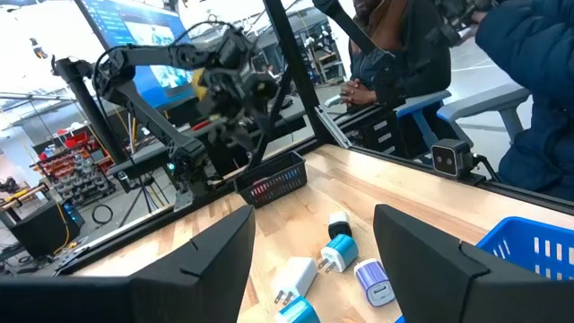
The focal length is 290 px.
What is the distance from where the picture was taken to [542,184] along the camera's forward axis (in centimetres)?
49.6

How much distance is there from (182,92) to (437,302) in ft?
3.978

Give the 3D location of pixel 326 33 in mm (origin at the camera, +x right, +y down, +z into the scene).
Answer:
(502, -1764, 3909)

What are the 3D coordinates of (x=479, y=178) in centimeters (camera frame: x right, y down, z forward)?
(25.6, 1.9, 38.8)

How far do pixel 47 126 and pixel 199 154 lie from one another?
4.119m

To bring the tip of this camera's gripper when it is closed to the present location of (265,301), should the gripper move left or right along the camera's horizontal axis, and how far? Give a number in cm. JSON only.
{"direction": "left", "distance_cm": 3.9}

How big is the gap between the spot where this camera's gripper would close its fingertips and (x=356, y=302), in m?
0.222

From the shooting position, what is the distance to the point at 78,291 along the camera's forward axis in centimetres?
3.5

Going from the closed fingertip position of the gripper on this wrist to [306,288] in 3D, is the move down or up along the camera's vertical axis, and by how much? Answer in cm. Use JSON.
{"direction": "down", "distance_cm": 12.1}

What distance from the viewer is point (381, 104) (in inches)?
33.47

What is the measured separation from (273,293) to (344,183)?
0.851 ft

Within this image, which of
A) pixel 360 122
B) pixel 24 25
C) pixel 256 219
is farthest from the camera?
pixel 24 25

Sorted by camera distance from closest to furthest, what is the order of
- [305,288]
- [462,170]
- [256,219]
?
[305,288], [462,170], [256,219]

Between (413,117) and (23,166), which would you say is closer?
(413,117)

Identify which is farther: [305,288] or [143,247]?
[143,247]

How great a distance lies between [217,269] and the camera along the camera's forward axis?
66mm

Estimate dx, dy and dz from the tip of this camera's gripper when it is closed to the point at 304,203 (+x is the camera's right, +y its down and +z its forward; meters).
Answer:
(0.017, 0.052, 0.424)

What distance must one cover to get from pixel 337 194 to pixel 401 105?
467mm

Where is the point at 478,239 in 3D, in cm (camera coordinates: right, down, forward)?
(19.9, 7.9, 30.3)

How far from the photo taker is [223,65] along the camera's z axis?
0.588 metres

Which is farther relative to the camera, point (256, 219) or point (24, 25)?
point (24, 25)

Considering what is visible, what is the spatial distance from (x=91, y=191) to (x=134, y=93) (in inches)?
158.87

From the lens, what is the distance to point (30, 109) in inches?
140.35

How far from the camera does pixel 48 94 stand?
359.8 cm

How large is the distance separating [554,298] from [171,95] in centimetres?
117.8

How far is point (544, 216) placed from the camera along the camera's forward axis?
0.295 m

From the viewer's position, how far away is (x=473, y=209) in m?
0.346
